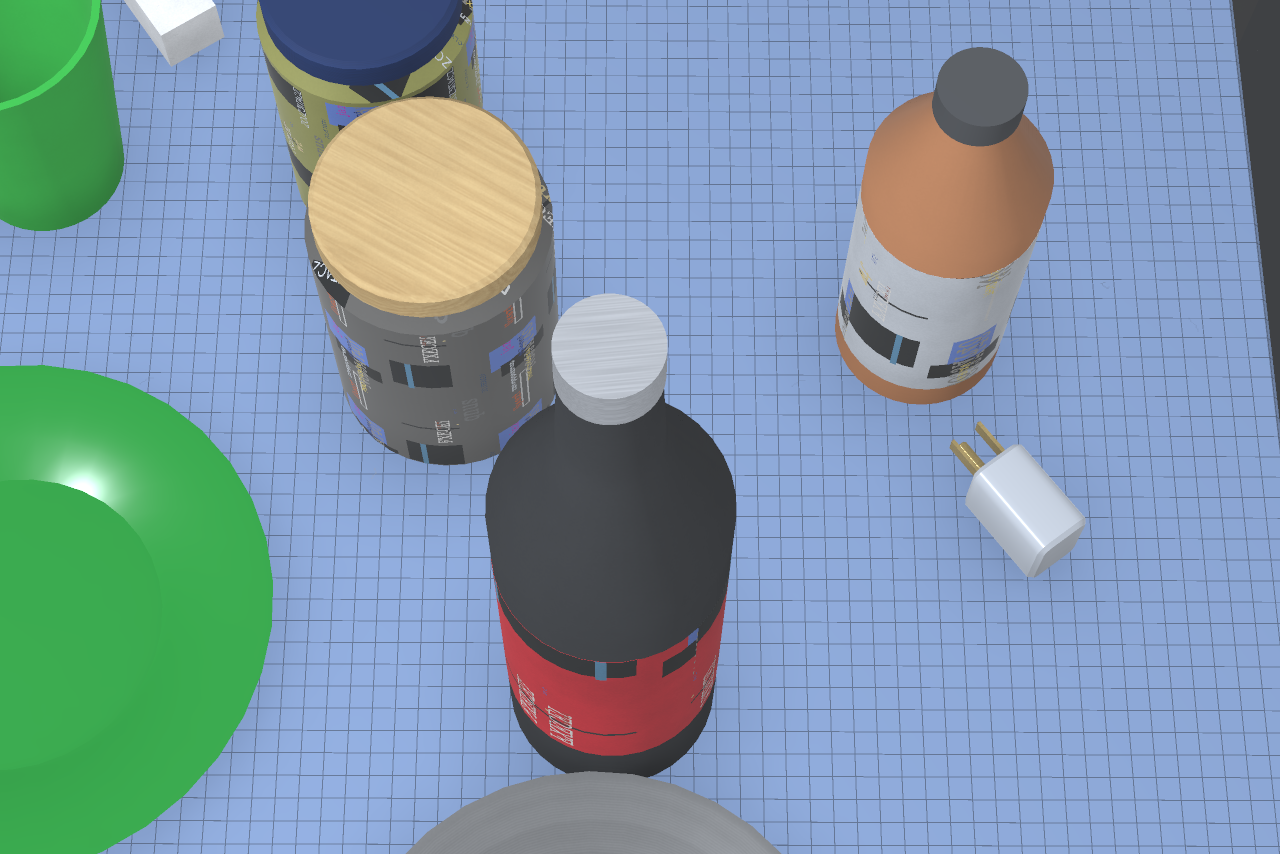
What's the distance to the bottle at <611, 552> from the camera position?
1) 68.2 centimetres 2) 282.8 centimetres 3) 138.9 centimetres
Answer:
1
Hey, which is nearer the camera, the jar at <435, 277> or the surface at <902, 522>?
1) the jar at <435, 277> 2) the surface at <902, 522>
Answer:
1
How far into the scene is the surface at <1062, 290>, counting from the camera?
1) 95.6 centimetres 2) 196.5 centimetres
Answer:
1
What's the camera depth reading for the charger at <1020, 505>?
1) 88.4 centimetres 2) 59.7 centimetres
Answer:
1
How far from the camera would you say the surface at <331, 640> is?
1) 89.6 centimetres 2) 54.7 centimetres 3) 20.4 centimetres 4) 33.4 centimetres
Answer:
1
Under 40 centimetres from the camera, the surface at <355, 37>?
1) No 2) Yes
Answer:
1
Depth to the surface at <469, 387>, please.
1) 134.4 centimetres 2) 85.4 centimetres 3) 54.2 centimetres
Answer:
2
